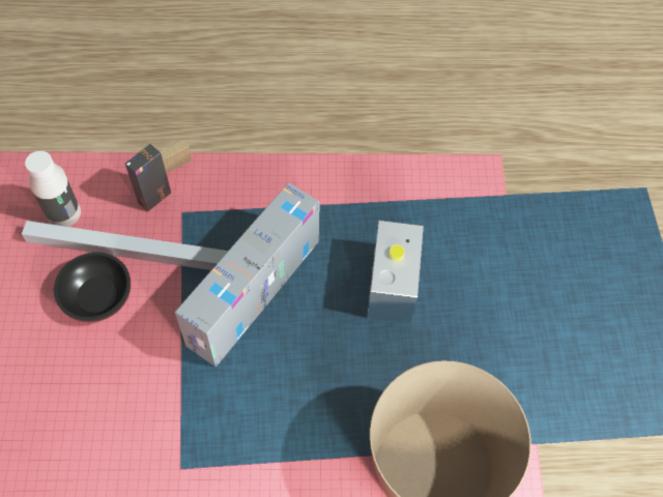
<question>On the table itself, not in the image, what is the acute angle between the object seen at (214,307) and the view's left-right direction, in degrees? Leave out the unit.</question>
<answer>55</answer>
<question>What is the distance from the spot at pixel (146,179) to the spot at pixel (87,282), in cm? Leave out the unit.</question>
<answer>14.5</answer>
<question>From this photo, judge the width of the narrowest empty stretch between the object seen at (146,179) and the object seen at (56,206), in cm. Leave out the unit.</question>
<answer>7.3</answer>
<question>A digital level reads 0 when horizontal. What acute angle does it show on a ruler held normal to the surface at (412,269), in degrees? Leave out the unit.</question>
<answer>90</answer>
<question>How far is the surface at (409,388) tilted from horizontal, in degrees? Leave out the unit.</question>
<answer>83</answer>
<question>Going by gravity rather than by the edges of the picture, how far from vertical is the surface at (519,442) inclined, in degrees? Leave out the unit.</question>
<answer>6</answer>
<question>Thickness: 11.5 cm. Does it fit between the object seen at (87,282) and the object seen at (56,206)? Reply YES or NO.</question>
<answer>NO</answer>
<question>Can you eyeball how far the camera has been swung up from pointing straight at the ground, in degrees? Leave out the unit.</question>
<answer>28</answer>
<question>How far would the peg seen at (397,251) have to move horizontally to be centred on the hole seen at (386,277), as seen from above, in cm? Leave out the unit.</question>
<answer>3.3</answer>
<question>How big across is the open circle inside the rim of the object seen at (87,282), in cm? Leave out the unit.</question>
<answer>8.2</answer>
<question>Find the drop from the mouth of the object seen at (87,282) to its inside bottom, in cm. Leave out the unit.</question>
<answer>2.5</answer>
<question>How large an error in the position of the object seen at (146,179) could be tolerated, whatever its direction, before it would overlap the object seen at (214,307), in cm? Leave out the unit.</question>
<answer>15.3</answer>
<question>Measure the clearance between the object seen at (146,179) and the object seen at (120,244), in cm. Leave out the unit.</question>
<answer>4.9</answer>
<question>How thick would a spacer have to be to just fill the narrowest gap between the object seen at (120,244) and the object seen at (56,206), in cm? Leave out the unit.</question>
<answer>0.8</answer>
